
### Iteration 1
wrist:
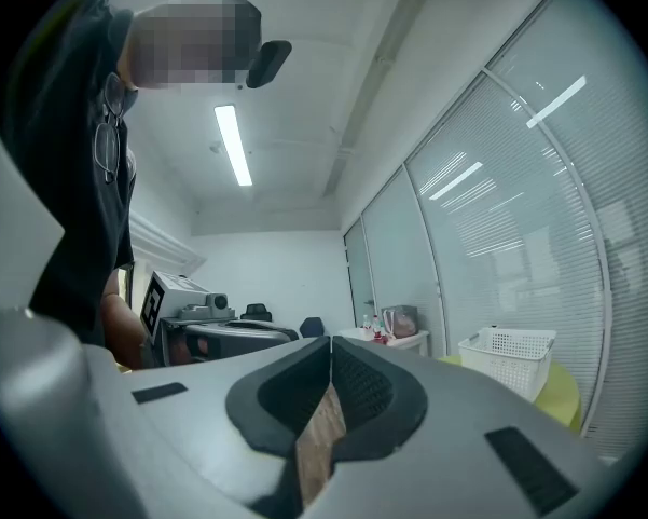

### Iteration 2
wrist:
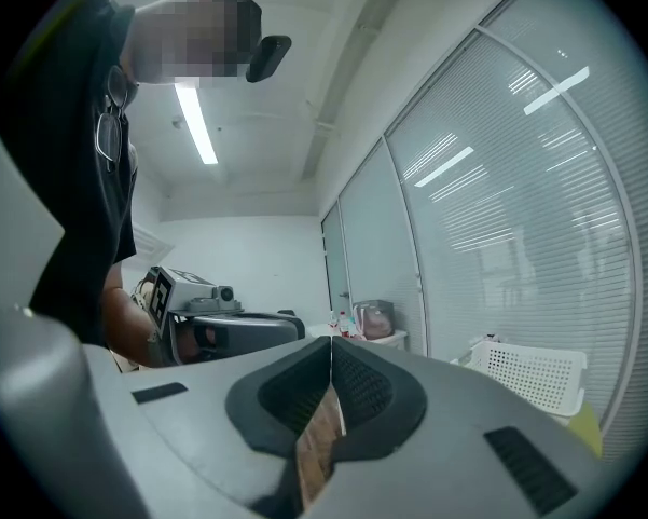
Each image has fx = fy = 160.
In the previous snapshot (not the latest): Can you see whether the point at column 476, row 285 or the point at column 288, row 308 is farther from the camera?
I'd go with the point at column 288, row 308.
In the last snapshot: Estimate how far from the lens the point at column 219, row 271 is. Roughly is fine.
Around 2.5 m.
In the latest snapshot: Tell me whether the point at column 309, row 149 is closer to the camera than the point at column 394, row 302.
Nope.
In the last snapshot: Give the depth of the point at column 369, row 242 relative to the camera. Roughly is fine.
1.5 m.
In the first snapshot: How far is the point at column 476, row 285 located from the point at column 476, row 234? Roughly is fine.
0.3 m
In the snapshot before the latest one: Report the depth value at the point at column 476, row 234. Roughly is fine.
About 0.8 m from the camera.
